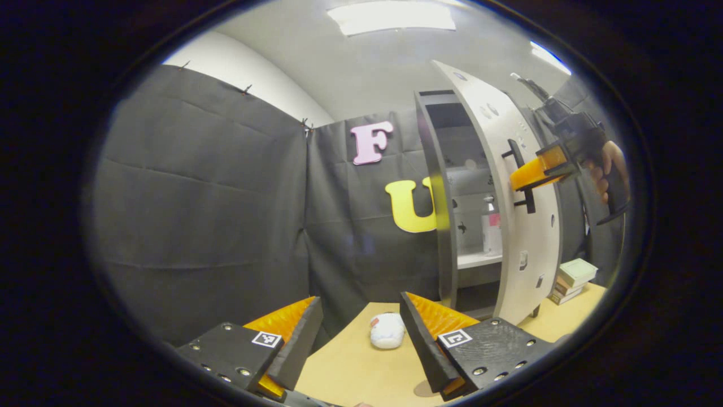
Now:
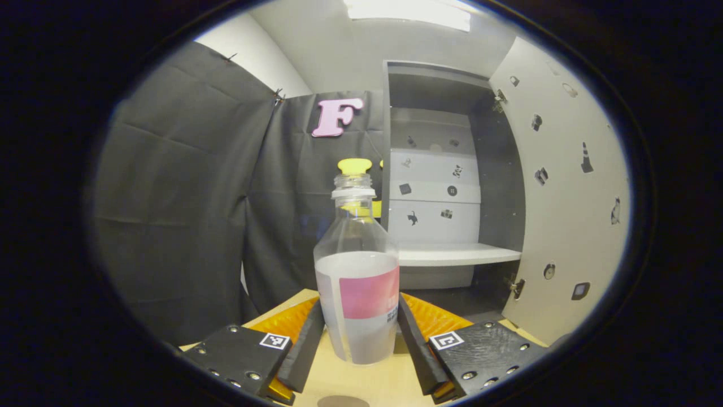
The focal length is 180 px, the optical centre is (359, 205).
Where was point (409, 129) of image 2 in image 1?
[445, 149]
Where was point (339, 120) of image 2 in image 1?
[375, 145]
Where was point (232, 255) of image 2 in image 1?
[299, 283]
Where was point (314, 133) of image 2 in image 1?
[355, 161]
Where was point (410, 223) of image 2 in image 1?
[461, 231]
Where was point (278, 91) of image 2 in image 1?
[304, 121]
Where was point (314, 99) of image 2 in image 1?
[344, 126]
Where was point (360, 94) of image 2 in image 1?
[386, 116]
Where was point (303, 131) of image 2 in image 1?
[344, 161]
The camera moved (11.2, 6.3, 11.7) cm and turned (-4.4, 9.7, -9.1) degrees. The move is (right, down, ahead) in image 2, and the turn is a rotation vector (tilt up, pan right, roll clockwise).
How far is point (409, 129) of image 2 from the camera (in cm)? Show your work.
In image 1: (445, 149)
Lens distortion: too large to triangulate
Depth by eye ≈ 69.1 cm
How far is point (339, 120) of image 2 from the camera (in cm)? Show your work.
In image 1: (375, 145)
Lens distortion: too large to triangulate
Depth by eye ≈ 99.8 cm
